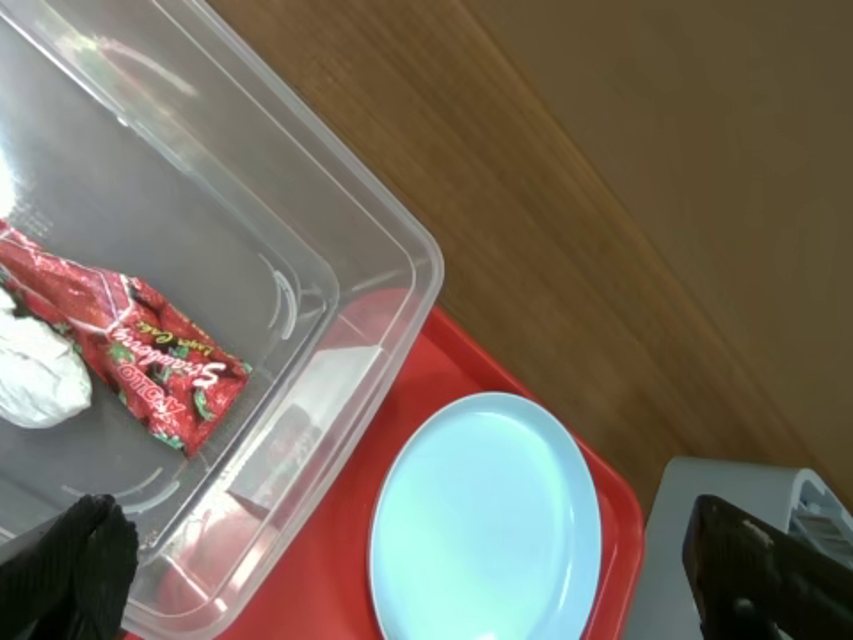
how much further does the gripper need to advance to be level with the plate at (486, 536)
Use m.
Close to 0.203 metres.
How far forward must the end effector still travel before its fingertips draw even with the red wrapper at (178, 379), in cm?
The red wrapper at (178, 379) is 16.4 centimetres ahead.
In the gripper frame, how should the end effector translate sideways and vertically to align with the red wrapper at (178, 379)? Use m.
In the tool frame, pointing the fingers straight at the red wrapper at (178, 379) calls for a shift of 0.110 metres to the left and 0.073 metres down.
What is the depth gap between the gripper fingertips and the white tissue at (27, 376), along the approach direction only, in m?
Around 0.121 metres to go.
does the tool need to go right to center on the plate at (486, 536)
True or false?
true
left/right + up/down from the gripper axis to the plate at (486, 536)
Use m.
Aligning the claw with the plate at (486, 536) in the end effector's frame takes 0.050 metres to the right and 0.216 metres down.
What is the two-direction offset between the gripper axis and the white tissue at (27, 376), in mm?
Go 149 millimetres to the left and 45 millimetres down.
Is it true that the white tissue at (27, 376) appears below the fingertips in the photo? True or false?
False.
